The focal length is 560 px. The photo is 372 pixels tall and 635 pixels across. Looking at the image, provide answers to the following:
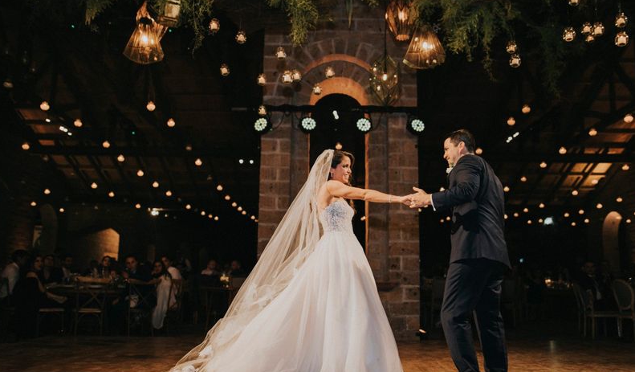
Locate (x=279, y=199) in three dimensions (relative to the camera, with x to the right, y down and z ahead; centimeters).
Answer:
(-45, 16, 675)

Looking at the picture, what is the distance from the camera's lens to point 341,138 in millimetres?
14882

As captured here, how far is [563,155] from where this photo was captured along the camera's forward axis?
49.0ft

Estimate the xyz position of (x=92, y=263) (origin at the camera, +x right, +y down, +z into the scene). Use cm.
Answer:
(-460, 158, 1167)

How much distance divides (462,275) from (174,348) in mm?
4124

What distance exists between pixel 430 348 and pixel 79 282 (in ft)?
16.8

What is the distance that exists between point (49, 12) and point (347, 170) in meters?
3.15

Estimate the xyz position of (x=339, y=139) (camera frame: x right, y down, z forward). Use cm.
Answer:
(57, -122, 1474)

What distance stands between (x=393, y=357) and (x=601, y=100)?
44.0ft

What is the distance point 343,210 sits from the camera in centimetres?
403

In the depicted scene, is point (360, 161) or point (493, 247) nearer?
point (493, 247)

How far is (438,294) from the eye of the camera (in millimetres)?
9639

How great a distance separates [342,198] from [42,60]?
12.9 m

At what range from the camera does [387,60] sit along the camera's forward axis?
21.0 feet

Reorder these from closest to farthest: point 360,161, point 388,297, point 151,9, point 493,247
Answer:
point 493,247, point 151,9, point 388,297, point 360,161

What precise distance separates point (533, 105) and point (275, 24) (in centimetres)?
849

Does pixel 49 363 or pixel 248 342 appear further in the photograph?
pixel 49 363

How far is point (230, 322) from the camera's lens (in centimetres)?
397

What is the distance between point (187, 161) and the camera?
16656mm

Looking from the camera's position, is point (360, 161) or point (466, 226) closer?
point (466, 226)

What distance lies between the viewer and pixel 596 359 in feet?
18.6

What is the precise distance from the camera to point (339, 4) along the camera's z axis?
7.16 metres

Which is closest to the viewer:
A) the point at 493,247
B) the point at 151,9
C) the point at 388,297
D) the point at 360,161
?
the point at 493,247
